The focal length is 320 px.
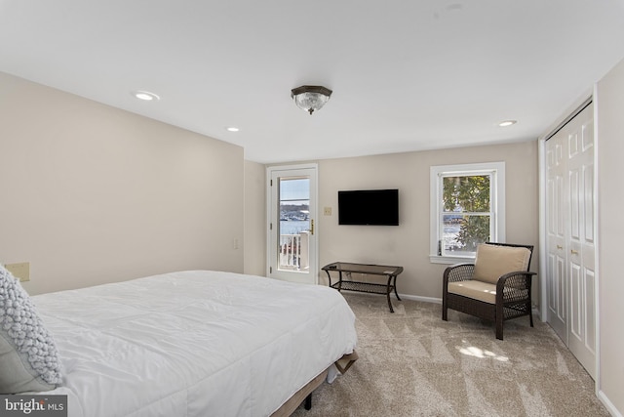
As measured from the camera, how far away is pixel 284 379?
1541mm

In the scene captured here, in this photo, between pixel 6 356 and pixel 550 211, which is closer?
pixel 6 356

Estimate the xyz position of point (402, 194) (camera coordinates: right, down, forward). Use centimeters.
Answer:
(133, -20, 473)

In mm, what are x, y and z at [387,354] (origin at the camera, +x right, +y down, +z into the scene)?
(668, 1284, 2830)

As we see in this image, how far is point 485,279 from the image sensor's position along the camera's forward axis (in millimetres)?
3768

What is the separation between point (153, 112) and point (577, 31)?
3.07 meters

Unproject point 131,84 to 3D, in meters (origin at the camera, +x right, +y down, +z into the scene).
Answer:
(-1.30, -0.89, 2.29)

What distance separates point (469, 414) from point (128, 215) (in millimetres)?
3004

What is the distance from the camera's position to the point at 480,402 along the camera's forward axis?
2096 mm

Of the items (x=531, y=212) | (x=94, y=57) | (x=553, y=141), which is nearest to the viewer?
(x=94, y=57)

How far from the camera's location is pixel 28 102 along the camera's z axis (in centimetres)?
222

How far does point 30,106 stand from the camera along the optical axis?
222cm

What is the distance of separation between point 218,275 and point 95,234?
1.04 meters

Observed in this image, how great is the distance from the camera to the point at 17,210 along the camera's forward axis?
2.15 meters

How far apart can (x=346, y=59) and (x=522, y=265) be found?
9.98ft

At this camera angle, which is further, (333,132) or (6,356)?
(333,132)

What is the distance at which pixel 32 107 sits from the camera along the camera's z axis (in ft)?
7.33

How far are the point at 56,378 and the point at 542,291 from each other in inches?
175

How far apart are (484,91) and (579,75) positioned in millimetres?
562

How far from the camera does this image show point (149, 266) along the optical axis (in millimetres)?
3029

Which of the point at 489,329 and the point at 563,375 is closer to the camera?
the point at 563,375

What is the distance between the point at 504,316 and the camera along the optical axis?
3.23 meters

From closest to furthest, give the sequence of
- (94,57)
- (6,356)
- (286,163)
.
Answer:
1. (6,356)
2. (94,57)
3. (286,163)
